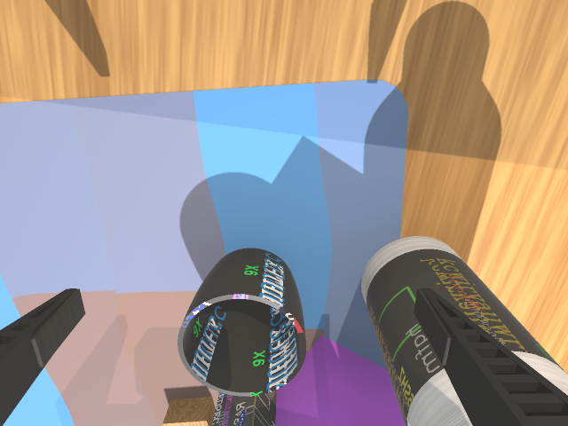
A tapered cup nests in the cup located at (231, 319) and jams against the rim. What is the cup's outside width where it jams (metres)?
About 0.05 m
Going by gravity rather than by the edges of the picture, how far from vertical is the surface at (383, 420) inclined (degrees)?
About 0°
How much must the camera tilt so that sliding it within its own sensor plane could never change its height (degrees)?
About 22°
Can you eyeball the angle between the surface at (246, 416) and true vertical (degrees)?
About 0°
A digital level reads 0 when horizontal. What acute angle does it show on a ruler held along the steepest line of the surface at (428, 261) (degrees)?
About 90°
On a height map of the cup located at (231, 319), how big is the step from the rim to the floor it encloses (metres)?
About 0.05 m
